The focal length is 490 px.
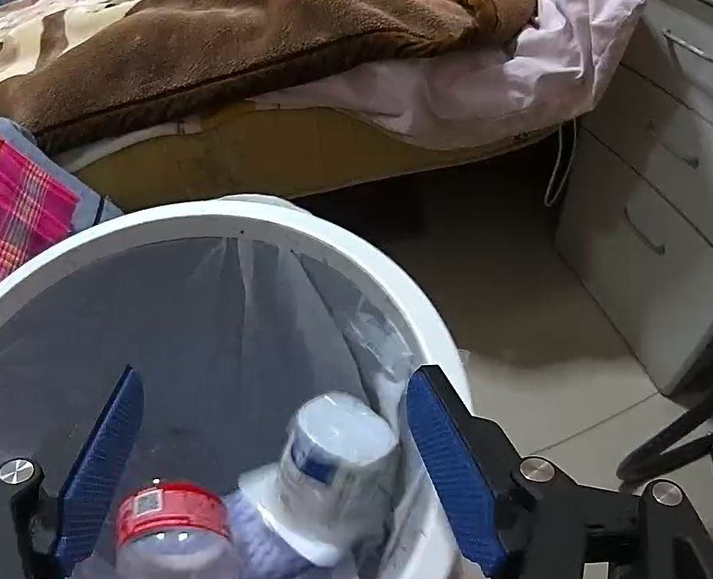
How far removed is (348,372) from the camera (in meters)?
0.245

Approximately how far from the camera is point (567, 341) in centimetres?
76.7

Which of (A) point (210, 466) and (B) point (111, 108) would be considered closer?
(A) point (210, 466)

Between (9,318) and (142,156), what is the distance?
1.388ft

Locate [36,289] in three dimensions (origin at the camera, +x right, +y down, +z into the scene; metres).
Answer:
(-0.162, 0.003, 0.209)

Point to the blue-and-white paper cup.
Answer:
[345,460]

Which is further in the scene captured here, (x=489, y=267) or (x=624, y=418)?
(x=489, y=267)

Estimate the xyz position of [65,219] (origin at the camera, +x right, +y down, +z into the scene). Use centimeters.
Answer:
(-28.1, -6.6, 40.8)

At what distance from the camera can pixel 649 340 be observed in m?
0.684

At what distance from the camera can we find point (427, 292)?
33.39 inches

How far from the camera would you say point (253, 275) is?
239mm

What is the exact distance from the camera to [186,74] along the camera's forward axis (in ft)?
1.746

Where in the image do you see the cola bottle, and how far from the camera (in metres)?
[176, 551], 0.178 metres

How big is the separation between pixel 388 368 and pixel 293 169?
1.580 feet

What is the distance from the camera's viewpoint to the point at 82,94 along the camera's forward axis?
509mm

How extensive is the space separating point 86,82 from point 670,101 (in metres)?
0.758

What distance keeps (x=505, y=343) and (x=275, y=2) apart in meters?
0.614

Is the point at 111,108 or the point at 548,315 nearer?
the point at 111,108

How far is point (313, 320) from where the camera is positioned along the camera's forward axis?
0.238 m
